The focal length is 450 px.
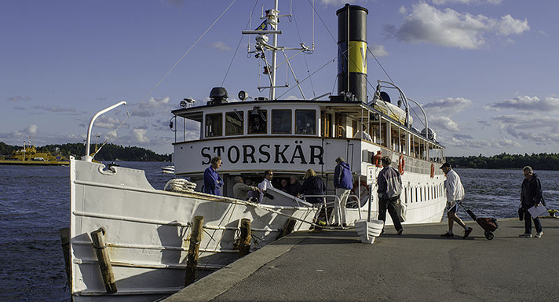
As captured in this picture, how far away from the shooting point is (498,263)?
712 centimetres

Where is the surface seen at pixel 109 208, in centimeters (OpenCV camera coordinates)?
(-272, 91, 720)

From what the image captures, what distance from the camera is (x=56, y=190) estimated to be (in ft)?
135

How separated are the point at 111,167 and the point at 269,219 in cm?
353

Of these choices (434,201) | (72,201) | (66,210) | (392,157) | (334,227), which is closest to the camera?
(72,201)

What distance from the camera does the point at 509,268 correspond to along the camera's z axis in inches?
266

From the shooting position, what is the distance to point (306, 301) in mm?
4988

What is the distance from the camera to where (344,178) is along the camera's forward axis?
10344mm

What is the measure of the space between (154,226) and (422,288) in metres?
4.37

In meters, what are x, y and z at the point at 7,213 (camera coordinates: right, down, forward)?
(-15.04, 3.45, 24.88)

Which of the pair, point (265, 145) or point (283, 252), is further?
point (265, 145)

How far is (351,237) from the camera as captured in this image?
927cm

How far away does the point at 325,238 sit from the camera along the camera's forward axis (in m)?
9.25

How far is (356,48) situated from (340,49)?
647mm

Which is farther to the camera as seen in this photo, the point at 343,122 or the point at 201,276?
the point at 343,122

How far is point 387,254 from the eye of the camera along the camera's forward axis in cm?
760

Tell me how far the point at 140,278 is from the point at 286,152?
5.38 meters

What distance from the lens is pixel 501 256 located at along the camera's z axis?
764 centimetres

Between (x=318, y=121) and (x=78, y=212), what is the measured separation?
7003 millimetres

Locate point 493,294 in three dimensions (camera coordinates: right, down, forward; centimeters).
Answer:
(256, 171, 538)

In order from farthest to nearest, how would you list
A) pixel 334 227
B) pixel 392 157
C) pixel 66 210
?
pixel 66 210, pixel 392 157, pixel 334 227

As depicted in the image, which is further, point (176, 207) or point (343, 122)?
point (343, 122)

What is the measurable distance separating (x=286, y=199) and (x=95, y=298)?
4646 millimetres
